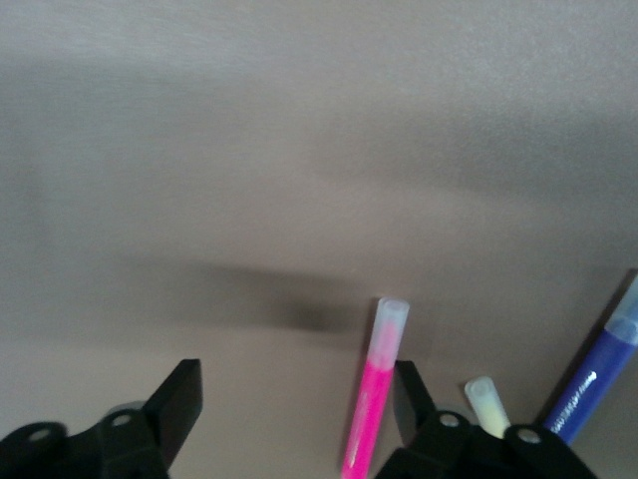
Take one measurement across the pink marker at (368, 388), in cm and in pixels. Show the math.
True size ≈ 1.7 cm
Edges: (358, 386), (387, 393)
Size in the image = √((387 - 358)² + (393 - 386)²) = 30 px
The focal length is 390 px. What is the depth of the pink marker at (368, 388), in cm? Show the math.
Distance from the camera = focal length · true size / size in the image = 390 · 1.7 / 30 = 22.1 cm
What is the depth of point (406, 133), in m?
0.163
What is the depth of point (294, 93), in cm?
16.0
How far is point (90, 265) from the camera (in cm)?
19.4
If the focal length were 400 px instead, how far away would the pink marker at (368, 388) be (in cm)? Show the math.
Distance from the camera = focal length · true size / size in the image = 400 · 1.7 / 30 = 22.7 cm
